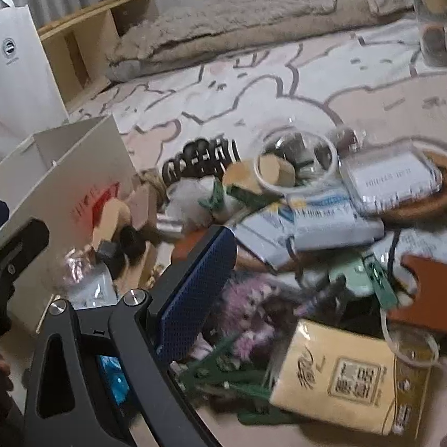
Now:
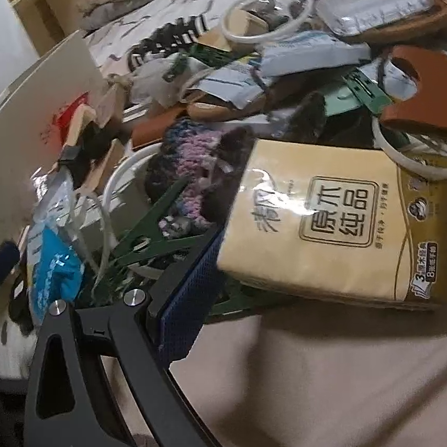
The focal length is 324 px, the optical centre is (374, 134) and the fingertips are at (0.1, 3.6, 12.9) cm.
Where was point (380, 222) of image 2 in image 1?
[379, 391]
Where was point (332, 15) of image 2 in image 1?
[354, 187]
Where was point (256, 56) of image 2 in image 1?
[285, 206]
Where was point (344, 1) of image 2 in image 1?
[365, 172]
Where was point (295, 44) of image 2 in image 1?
[321, 210]
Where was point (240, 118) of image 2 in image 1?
[274, 273]
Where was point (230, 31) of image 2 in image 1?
[262, 177]
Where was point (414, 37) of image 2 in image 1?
[422, 218]
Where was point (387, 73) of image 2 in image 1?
[395, 258]
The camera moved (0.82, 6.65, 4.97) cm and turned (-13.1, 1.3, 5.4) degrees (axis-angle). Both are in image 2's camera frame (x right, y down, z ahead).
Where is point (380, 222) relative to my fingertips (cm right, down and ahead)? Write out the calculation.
In image 1: (379, 391)
Lens distortion: too large to triangulate
Estimated depth ≈ 9.6 cm
Right of the camera = (x - centre x) * depth / focal length = (380 - 374) * 9.6 / 324 = 0.2 cm
Down from the camera = (y - centre y) * depth / focal length = (222 - 134) * 9.6 / 324 = 2.6 cm
Offset = (right, down, depth) - fingertips = (0.2, 2.6, 9.6) - (0.1, 3.6, 12.9) = (0.1, -1.0, -3.3) cm
Between the fingers? no
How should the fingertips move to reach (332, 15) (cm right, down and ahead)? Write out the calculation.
In image 1: (354, 187)
Lens distortion: small
Without the rotation = (354, 187) rotated by (13.1, -1.3, -5.4) degrees = (348, 115)
Parallax in y = 115 - 15 = 100 px
Pixels from centre = 115 - 134 = -19 px
Depth = (focal length * move down - pixels from centre * move ahead) / parallax = (324 * 6.65 - (-19) * 4.97) / 100 = (2154.6 - (-94.43)) / 100 = 2249.03 / 100 = 22.5 cm
Right of the camera ≈ -3.1 cm
Down from the camera ≈ -8.7 cm
Offset = (right, down, depth) - fingertips = (-3.1, -8.7, 22.5) - (0.1, 3.6, 12.9) = (-3.2, -12.3, 9.6) cm
Between the fingers? no
